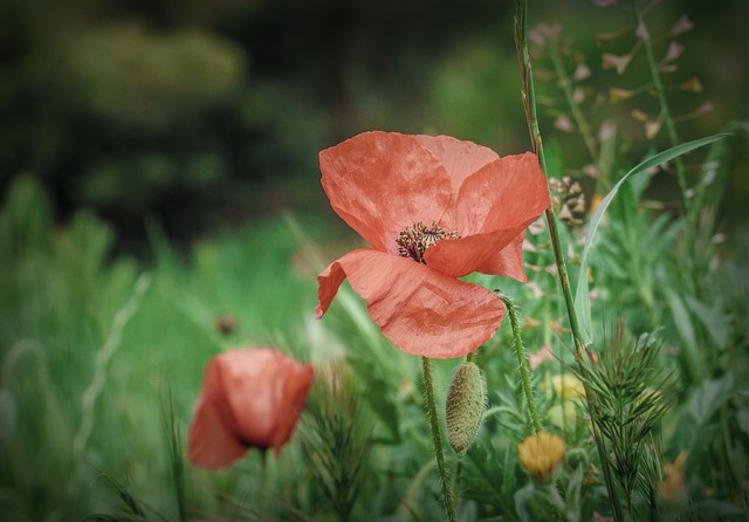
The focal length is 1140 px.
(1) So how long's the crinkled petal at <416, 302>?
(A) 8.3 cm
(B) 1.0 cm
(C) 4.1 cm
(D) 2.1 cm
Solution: C
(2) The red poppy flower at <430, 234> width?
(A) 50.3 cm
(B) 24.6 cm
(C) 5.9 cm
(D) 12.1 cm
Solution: C
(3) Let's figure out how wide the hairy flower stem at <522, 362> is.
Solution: 0.2 cm
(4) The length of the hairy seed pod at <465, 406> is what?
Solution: 2.2 cm
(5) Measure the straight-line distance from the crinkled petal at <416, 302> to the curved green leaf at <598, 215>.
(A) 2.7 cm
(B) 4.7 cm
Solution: B
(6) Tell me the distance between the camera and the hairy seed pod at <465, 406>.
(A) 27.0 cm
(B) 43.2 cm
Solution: A
